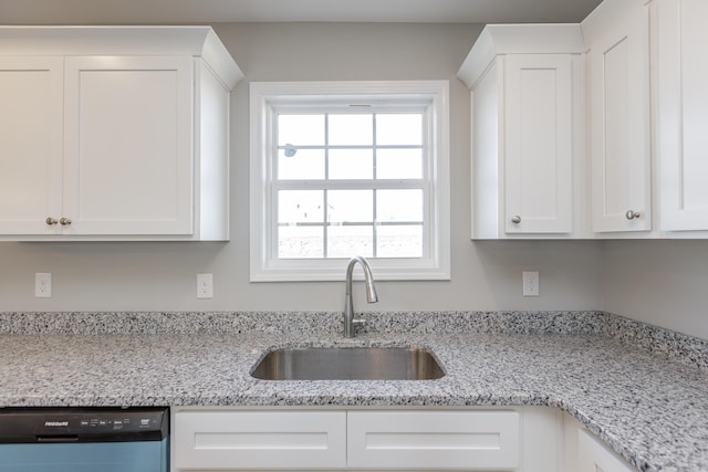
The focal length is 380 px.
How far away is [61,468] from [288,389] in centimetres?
67

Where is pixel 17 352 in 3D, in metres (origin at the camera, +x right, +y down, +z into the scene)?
(-1.32, 0.46, 1.49)

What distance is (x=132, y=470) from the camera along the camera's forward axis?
1.08 metres

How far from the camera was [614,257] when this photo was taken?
1.75 meters

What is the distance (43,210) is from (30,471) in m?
0.91

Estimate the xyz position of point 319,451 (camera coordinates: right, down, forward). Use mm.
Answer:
(-101, 626, 1104)

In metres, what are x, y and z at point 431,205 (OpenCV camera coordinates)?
(0.40, -0.16, 1.93)

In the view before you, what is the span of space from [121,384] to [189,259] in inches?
30.3

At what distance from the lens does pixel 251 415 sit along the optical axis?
3.61 feet

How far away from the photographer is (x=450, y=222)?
6.07 ft

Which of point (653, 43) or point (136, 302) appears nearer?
point (653, 43)

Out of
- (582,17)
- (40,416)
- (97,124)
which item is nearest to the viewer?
(40,416)

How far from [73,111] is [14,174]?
334 millimetres

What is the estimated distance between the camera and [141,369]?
50.1 inches

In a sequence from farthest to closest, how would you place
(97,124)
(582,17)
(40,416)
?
1. (582,17)
2. (97,124)
3. (40,416)

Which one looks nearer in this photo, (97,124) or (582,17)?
(97,124)

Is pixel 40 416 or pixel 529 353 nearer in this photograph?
pixel 40 416

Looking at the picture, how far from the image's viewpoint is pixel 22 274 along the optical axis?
1817mm

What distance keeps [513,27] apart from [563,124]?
0.42 metres

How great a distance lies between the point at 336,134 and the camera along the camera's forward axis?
1984 millimetres

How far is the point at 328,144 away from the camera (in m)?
1.98

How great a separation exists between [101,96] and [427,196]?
4.84 feet

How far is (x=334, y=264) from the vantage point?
6.28ft
